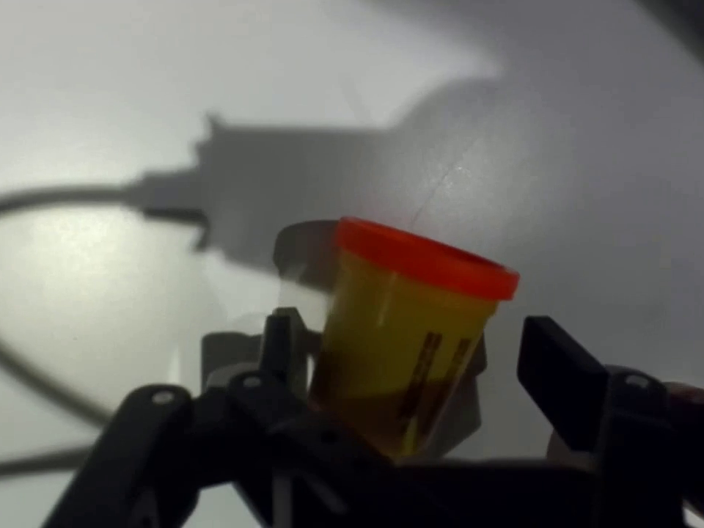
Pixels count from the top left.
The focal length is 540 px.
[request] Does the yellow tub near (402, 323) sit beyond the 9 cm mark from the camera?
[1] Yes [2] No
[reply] [1] Yes
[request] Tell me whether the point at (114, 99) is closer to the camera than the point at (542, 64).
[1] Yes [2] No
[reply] [1] Yes
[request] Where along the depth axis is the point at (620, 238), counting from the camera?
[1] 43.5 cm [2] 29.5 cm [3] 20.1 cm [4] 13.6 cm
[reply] [3] 20.1 cm
